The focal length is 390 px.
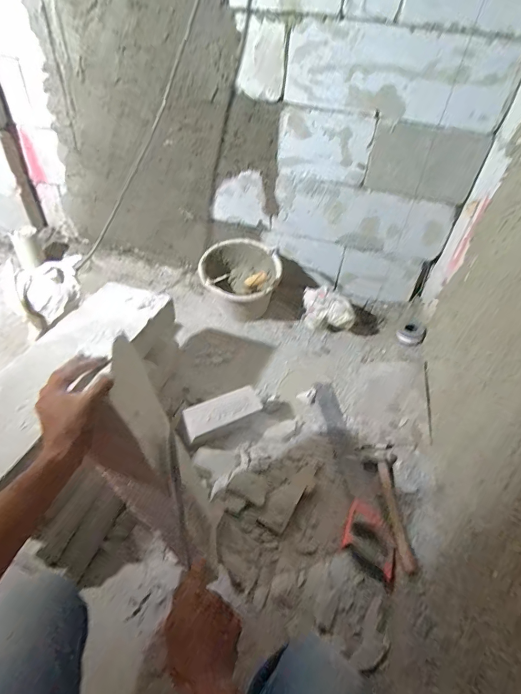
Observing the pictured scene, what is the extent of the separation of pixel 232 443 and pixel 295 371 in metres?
0.354

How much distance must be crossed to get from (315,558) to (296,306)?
91.1 centimetres

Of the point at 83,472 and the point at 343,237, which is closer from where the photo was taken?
the point at 83,472

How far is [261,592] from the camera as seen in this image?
0.819 m

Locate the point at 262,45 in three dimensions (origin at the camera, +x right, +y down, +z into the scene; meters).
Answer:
(0.006, -0.815, 1.057)

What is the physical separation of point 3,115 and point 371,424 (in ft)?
5.103

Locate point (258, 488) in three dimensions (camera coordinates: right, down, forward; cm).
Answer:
(-0.6, 35.0, 96.4)

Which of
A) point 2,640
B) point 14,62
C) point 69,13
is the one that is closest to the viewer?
point 2,640

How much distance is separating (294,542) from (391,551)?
0.704ft

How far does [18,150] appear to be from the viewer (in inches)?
54.95

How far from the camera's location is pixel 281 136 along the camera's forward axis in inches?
46.87

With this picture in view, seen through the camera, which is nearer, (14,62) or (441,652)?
(441,652)

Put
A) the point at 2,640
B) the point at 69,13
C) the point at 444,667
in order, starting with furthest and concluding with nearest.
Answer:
the point at 69,13 > the point at 444,667 > the point at 2,640

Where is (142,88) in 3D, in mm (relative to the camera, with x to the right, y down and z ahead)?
(-366, -802, 1213)

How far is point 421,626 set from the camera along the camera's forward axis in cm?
75.6

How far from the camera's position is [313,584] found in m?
0.839

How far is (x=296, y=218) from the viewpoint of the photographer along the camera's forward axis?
1.354 metres

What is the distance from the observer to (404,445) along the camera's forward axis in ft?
3.399

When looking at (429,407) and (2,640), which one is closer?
(2,640)

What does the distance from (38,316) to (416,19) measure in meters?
1.226

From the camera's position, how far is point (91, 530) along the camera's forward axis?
815 mm

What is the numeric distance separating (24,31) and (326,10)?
2.964 ft

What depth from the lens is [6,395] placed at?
2.468ft
